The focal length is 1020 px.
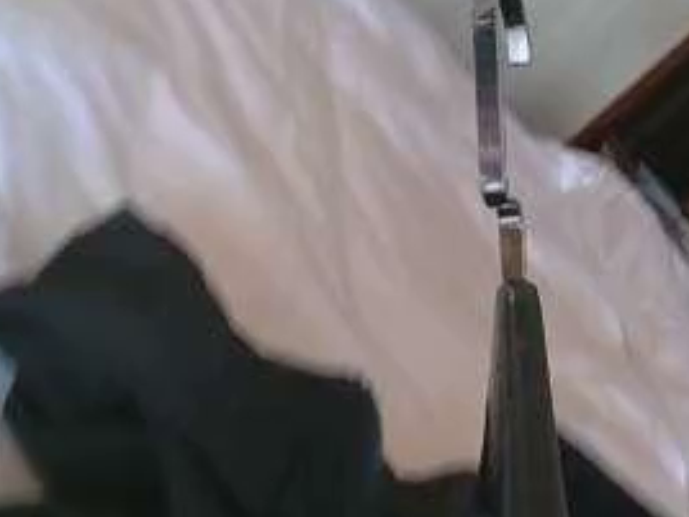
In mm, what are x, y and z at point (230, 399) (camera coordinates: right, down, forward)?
(-50, 64, 457)

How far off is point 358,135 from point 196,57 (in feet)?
0.819

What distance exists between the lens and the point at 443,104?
4.914 feet

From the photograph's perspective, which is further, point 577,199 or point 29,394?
point 577,199

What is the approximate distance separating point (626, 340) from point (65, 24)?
913 millimetres

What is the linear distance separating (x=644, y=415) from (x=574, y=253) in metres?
0.409

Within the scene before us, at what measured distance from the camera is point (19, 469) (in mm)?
461

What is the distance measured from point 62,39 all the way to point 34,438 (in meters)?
0.347

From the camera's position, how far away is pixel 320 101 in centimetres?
104.3

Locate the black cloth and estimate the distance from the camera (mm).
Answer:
(165,435), 451 mm

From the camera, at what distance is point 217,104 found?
84.4 cm

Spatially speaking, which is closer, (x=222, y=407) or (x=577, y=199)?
(x=222, y=407)

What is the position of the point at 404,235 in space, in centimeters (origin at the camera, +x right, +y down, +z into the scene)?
(5.9, -2.1, 97.5)

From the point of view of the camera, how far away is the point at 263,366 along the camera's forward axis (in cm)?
46.6

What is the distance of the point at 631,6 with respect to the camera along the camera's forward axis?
3.784m

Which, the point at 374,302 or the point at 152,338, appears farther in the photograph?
the point at 374,302

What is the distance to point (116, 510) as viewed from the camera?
455 mm

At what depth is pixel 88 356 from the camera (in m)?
0.461
